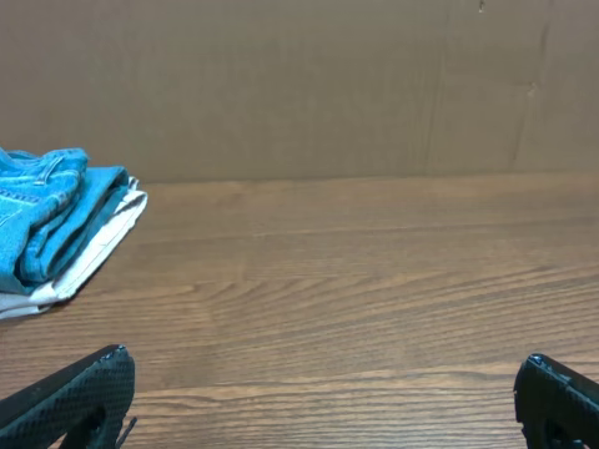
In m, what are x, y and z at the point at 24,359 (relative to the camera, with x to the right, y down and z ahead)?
(-0.214, 0.105, 0.328)

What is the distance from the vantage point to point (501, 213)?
51.6cm

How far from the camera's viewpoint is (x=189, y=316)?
0.366 meters

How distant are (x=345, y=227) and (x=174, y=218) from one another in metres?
0.215

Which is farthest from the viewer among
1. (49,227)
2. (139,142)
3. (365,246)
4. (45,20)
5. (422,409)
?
(139,142)

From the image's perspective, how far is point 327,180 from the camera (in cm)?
61.9

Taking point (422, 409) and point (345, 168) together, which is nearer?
point (422, 409)

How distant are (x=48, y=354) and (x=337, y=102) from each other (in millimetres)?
442

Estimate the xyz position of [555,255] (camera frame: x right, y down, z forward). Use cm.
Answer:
(28.6, 3.4, 43.0)

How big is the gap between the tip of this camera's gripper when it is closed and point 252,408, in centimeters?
21.2

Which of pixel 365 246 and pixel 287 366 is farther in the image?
pixel 365 246

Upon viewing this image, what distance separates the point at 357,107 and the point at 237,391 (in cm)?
42.0

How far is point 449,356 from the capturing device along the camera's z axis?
1.029 ft

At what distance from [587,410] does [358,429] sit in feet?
0.729

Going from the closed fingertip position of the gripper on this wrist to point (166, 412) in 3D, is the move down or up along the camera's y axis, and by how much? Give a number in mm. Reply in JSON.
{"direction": "down", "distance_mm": 94}

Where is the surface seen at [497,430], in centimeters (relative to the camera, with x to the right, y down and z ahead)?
(13.1, 13.7, 25.8)

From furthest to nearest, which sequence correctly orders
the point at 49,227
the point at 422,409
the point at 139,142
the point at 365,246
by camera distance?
the point at 139,142
the point at 365,246
the point at 49,227
the point at 422,409

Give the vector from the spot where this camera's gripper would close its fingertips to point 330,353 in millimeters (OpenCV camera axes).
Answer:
(19, 69, 227)

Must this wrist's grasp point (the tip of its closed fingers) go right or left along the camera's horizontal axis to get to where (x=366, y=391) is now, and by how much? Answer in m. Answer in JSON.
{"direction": "right", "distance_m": 0.043}

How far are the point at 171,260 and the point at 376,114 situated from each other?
0.344m

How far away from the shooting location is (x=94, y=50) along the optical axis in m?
0.527

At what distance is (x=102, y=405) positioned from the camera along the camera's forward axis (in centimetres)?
8.6

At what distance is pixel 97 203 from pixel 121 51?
21.0 centimetres

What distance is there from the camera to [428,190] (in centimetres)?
58.2

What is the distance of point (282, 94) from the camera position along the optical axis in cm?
56.1

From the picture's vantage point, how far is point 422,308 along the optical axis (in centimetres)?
36.3

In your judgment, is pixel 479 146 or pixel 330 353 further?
pixel 479 146
